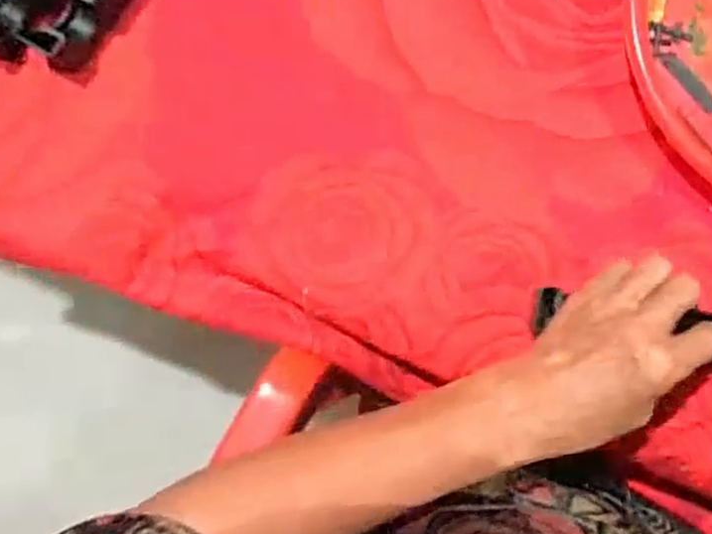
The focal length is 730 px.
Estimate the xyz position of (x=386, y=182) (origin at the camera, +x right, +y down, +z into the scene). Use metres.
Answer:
(0.020, -0.050, 0.434)

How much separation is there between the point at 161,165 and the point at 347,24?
0.131 meters

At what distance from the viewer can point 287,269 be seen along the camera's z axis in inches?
17.35

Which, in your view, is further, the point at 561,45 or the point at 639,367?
the point at 561,45

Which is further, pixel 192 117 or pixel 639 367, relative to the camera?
pixel 192 117

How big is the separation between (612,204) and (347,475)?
0.210 metres

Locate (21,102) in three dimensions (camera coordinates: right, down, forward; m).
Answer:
(-0.178, -0.093, 0.461)

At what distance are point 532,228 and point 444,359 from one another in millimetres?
92

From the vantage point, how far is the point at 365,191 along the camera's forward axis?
1.433 ft

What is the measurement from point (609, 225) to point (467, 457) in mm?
160

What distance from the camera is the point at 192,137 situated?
444 mm

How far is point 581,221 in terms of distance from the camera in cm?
41.6

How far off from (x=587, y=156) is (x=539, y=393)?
15.2cm

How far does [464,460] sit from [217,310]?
176 millimetres

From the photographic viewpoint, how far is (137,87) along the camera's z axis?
0.447 m

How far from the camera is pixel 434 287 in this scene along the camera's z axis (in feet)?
1.394

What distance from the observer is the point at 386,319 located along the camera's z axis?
0.432 metres

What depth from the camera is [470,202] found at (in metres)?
0.424

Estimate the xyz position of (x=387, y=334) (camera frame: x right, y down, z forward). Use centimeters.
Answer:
(2.1, 3.9, 43.3)

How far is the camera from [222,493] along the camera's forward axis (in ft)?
1.180

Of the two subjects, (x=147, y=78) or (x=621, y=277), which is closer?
(x=621, y=277)
